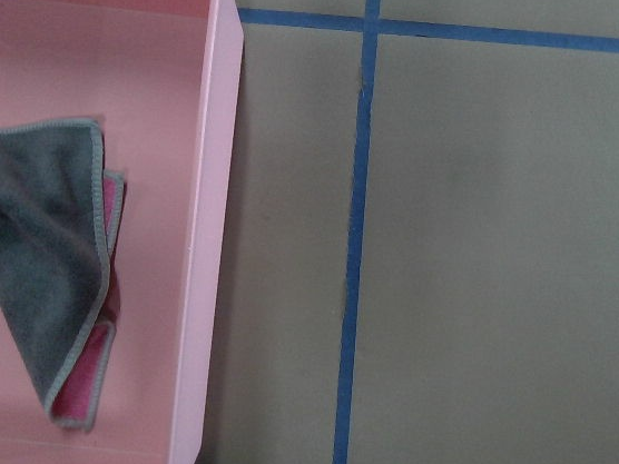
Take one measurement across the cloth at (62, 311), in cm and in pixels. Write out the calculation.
Physical size ≈ 21.1 cm
Opposite edges: (62, 119), (62, 426)
Size in the image = 426 − 119 = 307 px
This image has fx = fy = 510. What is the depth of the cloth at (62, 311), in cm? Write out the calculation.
Distance from the camera = focal length × physical size / size in the image = 510 × 21.1 / 307 = 35.1 cm
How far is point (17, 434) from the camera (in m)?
0.356
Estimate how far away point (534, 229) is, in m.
0.367
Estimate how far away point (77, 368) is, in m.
0.354
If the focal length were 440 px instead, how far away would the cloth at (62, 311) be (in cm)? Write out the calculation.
Distance from the camera = focal length × physical size / size in the image = 440 × 21.1 / 307 = 30.2 cm
